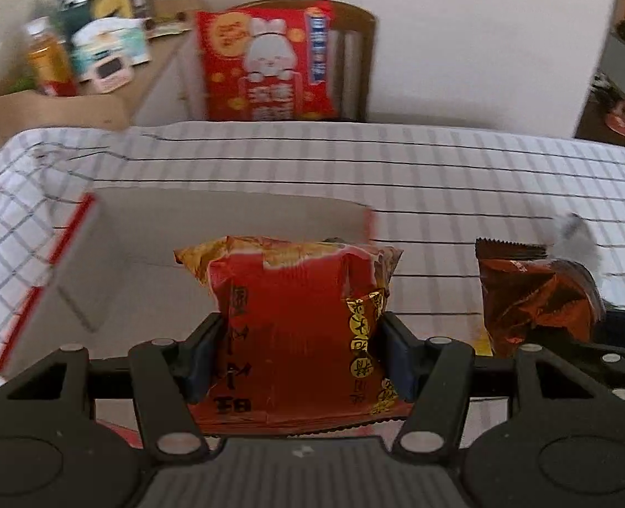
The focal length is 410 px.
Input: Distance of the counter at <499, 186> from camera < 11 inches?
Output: no
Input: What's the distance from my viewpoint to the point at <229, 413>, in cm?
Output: 12.2 centimetres or so.
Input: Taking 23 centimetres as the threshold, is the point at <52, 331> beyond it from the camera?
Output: yes
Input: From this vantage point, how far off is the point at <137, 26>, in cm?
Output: Somewhere near 66.7 centimetres.
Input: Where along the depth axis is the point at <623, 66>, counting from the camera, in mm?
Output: The camera is 1974 millimetres from the point at <623, 66>.
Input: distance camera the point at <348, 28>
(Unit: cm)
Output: Roughly 96.0 centimetres.
